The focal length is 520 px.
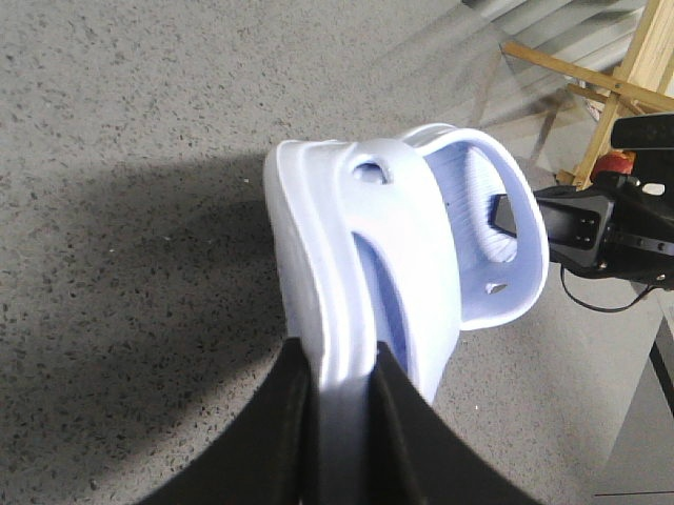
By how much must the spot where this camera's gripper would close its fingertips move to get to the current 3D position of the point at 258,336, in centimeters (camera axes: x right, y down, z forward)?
(-4.0, 2.0, 14.7)

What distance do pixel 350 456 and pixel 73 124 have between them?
0.631ft

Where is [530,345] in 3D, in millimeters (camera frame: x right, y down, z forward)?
(203, 120, 550)

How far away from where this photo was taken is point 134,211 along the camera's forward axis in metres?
0.231

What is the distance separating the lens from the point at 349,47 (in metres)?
0.450

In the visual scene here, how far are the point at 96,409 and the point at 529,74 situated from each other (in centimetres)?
101.7

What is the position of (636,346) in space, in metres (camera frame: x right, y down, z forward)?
(0.547, 0.211, 0.960)

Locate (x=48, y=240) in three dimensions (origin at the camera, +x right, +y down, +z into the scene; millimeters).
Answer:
(-109, 3, 199)

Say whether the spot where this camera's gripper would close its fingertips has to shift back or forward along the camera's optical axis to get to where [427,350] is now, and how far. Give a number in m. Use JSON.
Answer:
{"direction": "forward", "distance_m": 0.040}

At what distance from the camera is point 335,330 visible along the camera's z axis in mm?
100

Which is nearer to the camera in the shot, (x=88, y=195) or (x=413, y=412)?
(x=413, y=412)

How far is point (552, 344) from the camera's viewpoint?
604 millimetres

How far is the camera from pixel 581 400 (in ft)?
2.028

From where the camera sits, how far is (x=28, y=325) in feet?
0.603

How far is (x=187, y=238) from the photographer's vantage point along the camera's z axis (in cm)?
24.9

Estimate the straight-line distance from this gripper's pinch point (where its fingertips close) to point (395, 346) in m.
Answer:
0.040

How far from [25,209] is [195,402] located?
10.3 cm

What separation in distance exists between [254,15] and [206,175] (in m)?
0.144

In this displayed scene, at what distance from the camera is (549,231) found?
0.342 m

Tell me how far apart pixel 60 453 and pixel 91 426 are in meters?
0.013

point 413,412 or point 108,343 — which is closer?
point 413,412

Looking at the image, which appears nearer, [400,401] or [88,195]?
[400,401]

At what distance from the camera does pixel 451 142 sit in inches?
10.77

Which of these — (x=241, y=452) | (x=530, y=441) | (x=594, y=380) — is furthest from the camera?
(x=594, y=380)

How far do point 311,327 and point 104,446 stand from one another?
5.20 inches

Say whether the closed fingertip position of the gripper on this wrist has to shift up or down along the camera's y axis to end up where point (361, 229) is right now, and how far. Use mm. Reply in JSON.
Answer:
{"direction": "up", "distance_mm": 33}

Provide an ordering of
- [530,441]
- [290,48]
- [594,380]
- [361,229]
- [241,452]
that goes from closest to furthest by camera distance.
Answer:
[241,452], [361,229], [290,48], [530,441], [594,380]
